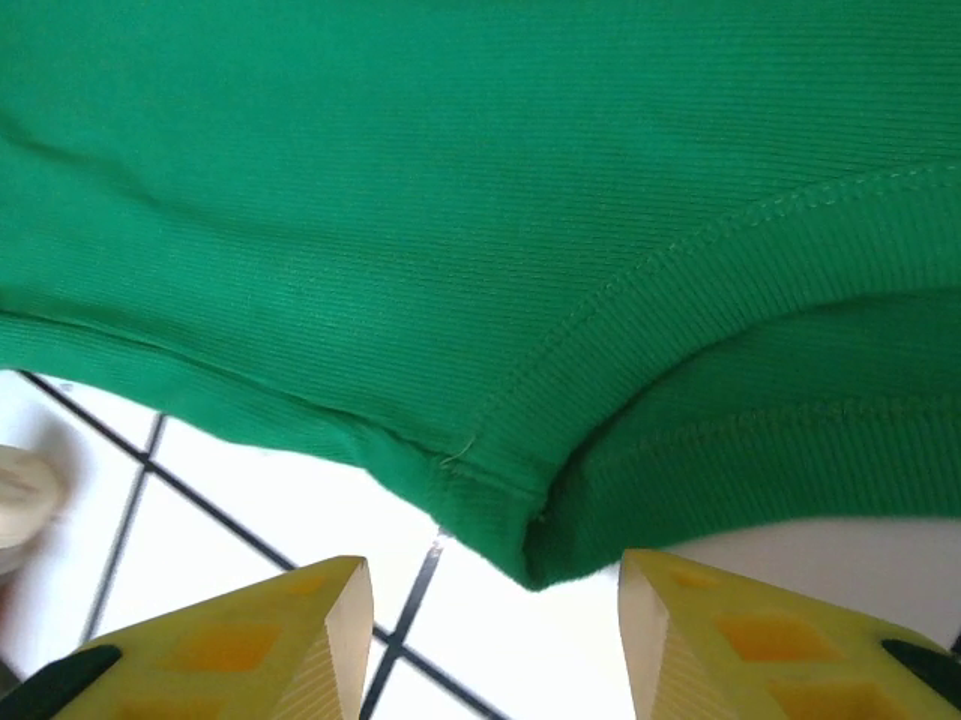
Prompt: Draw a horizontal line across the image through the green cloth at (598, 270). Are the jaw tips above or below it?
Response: Below.

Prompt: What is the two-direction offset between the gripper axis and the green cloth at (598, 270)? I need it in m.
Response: Right: 0.023 m, then up: 0.034 m.

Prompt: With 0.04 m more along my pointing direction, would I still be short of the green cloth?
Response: Yes.

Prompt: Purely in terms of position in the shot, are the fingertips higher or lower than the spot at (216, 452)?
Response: Lower.

